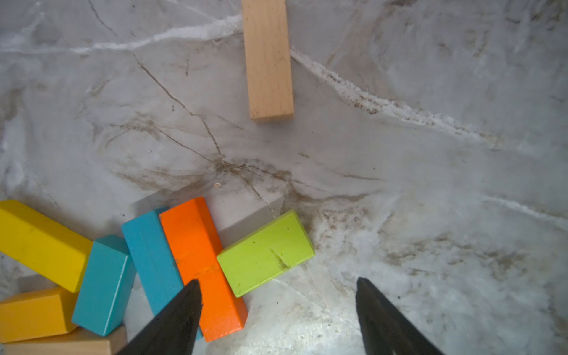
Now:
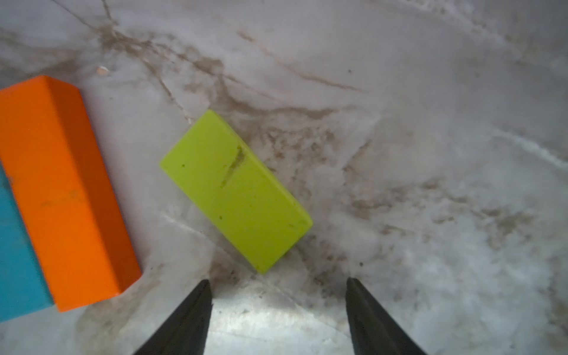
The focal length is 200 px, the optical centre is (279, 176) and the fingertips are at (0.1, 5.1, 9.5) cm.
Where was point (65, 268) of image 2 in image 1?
[209, 314]
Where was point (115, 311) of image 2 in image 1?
[231, 339]
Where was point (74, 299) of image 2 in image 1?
[215, 333]
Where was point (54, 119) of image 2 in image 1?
[200, 223]
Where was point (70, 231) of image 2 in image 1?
[212, 290]
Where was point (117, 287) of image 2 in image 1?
[240, 325]
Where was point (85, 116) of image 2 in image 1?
[210, 214]
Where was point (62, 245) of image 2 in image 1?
[207, 299]
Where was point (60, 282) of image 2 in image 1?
[207, 323]
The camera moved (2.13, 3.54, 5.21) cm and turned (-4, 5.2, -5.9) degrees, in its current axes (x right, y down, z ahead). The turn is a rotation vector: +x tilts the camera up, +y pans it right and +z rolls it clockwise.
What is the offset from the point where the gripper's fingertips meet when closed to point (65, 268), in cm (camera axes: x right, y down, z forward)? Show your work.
Match in image 1: (209, 314)
Lens distortion: small
Corrected for the turn = (209, 314) rotated by (4, -5.2, 5.9) degrees = (178, 291)
Shift in x = 178 - 65 = 113 px
Pixels from centre = 178 - 279 = -101 px
Depth = (focal length · move right - pixels from centre · move ahead) / shift = (200 · 2.13 - (-101) · 5.21) / 113 = (426 - (-526.21)) / 113 = 952.21 / 113 = 8.4 cm
Right of the camera ≈ -9.1 cm
Down from the camera ≈ 3.6 cm
From the fingertips = (right, down, depth) - fingertips = (-9.1, 3.6, 8.4) - (0.1, 5.1, 9.5) = (-9.2, -1.5, -1.1) cm
Would the fingertips close on that exact spot? no
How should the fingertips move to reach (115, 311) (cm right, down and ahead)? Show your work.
Match in image 1: (231, 339)
Lens distortion: small
Corrected for the turn = (231, 339) rotated by (4, -5.2, 5.9) degrees = (199, 315)
Shift in x = 199 - 115 = 84 px
Pixels from centre = 199 - 279 = -80 px
Depth = (focal length · move right - pixels from centre · move ahead) / shift = (200 · 2.13 - (-80) · 5.21) / 84 = (426 - (-416.8)) / 84 = 842.8 / 84 = 10.0 cm
Right of the camera ≈ -8.3 cm
Down from the camera ≈ 6.3 cm
From the fingertips = (right, down, depth) - fingertips = (-8.3, 6.3, 10.0) - (0.1, 5.1, 9.5) = (-8.4, 1.2, 0.5) cm
Would the fingertips close on that exact spot? no
